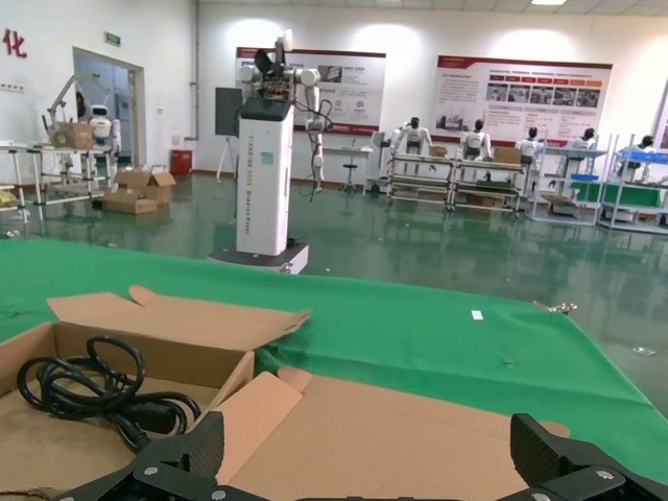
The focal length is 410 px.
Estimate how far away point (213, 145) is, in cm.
704.3
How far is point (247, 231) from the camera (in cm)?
258.2
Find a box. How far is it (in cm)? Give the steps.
Position in the image: (504, 156)
Edges: (493, 154), (519, 156)
Size in pixels = sqrt((519 - 493)^2 + (156 - 154)^2) = 26 px
True size ≈ 37.3 cm
Distance from the camera = focal length * true size / size in pixels = 410 * 37.3 / 26 = 588.2 cm
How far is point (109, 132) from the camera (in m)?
4.776
